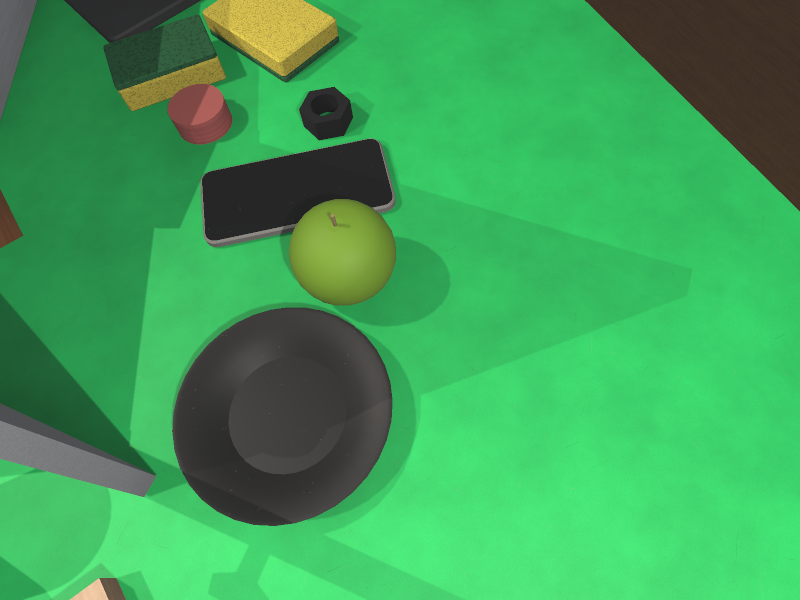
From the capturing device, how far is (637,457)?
34.4cm

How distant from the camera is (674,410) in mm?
356

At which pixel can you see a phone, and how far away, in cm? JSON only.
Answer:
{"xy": [291, 190], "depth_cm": 44.4}

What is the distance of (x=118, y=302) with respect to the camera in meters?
0.42

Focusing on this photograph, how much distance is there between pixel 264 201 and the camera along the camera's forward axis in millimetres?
441

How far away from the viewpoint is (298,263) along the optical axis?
360mm

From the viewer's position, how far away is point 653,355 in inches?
14.70

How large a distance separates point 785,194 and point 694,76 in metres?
0.48

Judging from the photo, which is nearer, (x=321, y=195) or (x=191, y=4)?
(x=321, y=195)

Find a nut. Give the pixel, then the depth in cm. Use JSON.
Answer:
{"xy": [325, 105], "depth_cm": 48.5}

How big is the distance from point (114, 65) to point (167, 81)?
0.05 metres

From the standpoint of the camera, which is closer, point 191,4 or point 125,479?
point 125,479

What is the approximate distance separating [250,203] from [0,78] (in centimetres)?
29.5

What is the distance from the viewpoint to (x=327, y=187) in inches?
17.47

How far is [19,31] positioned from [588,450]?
65.2 centimetres

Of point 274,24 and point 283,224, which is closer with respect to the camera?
point 283,224

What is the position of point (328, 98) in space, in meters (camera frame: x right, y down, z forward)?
(-0.062, -0.176, 0.478)

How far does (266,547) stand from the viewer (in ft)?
1.09

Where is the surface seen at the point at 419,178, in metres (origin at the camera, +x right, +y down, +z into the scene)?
(0.016, -0.100, 0.453)
